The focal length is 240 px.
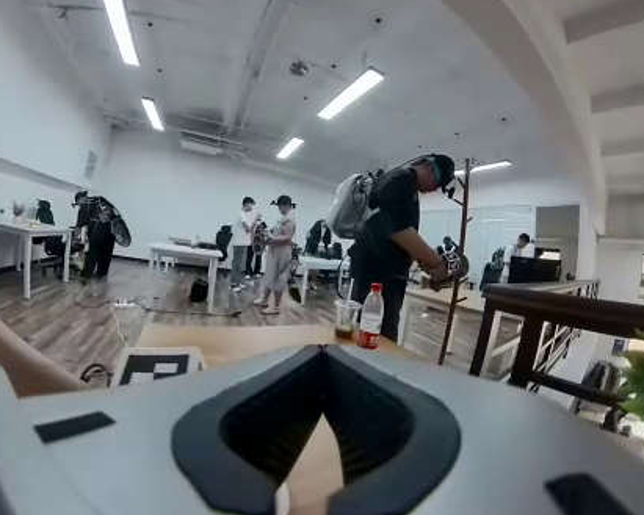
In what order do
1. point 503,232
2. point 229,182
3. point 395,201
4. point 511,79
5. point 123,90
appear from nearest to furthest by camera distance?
point 395,201 < point 511,79 < point 123,90 < point 503,232 < point 229,182

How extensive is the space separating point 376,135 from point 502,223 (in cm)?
357.2

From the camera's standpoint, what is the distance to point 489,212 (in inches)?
191.21

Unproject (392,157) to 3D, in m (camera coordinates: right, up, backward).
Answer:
(2.001, 2.795, -6.137)

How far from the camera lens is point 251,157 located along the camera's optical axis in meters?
5.763

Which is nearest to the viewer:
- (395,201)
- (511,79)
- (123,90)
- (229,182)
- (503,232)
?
(395,201)

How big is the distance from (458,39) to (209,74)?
3.803m

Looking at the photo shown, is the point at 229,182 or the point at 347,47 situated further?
the point at 229,182

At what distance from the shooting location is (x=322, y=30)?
87.11 inches

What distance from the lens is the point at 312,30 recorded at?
7.281 feet

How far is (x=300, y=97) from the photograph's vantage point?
12.608ft

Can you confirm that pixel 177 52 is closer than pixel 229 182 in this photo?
Yes

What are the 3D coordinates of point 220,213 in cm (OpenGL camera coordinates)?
(-261.8, 109.3, -571.0)

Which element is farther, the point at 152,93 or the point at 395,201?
the point at 152,93

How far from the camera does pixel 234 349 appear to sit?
2.127 ft

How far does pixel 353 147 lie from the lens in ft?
19.311

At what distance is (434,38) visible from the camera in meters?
2.058

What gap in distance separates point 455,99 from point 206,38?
4020 millimetres

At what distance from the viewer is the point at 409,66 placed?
2.683 meters

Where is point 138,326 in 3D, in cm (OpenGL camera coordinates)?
(-191.6, -76.9, -211.0)

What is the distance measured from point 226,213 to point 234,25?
14.263 ft

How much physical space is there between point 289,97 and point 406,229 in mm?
4103

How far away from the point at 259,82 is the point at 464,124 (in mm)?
3998
